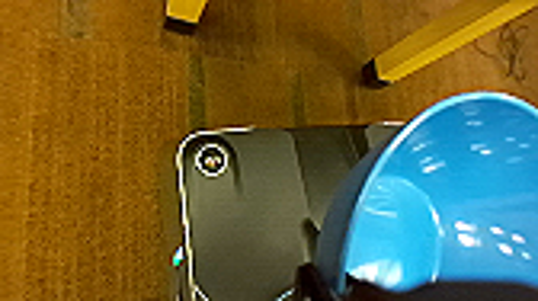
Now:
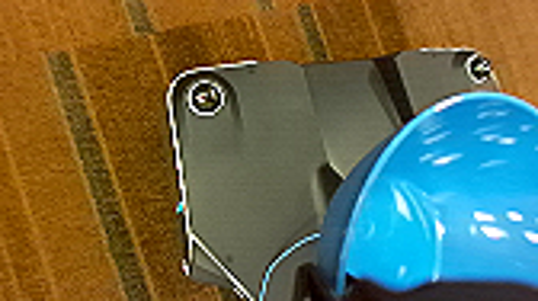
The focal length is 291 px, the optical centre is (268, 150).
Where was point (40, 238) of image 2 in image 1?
[22, 202]
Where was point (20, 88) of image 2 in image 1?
[60, 64]
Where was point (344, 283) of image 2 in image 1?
on the gripper
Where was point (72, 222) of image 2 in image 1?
[58, 196]
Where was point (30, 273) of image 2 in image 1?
out of view
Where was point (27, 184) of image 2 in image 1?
[31, 148]
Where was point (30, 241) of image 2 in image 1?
[12, 202]
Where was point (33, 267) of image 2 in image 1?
[4, 227]
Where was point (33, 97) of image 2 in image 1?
[68, 75]
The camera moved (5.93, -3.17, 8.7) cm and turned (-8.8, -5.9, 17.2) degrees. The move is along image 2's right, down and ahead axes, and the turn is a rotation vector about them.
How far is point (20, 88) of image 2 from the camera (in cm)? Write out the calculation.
Same point in image 1: (60, 64)
Lens distortion: small
Without the rotation = (60, 64) rotated by (8.8, 5.9, -17.2) degrees = (73, 82)
Shift in x = 73 - 20 = 53 px
Pixels from centre = 73 - 268 = -195 px
Depth = (focal length × move right - pixels from centre × move ahead) / shift = (291 × 5.93 - (-195) × 8.7) / 53 = (1725.63 - (-1696.5)) / 53 = 3422.13 / 53 = 64.6 cm
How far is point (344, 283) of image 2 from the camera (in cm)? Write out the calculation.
Same point in image 1: it moves with the camera, so can't triangulate
Estimated depth ≈ 11.9 cm
